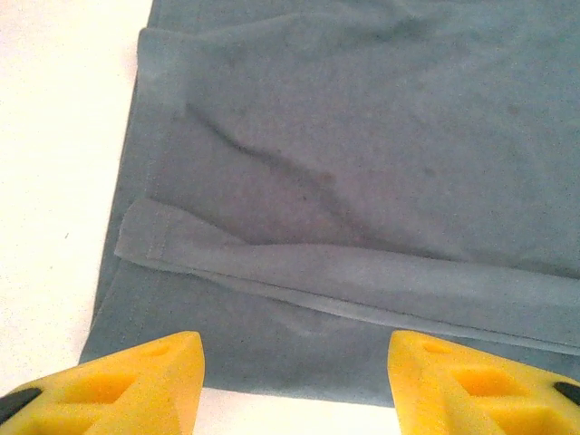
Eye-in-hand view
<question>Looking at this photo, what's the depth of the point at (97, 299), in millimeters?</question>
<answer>183 mm.</answer>
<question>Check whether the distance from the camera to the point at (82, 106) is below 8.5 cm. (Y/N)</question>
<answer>N.</answer>
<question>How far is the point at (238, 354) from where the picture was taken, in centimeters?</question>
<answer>19.1 cm.</answer>
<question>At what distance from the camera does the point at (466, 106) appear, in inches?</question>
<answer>9.7 in.</answer>
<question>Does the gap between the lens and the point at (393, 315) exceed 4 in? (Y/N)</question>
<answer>Y.</answer>
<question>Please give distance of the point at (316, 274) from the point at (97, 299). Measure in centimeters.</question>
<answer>11.8 cm.</answer>
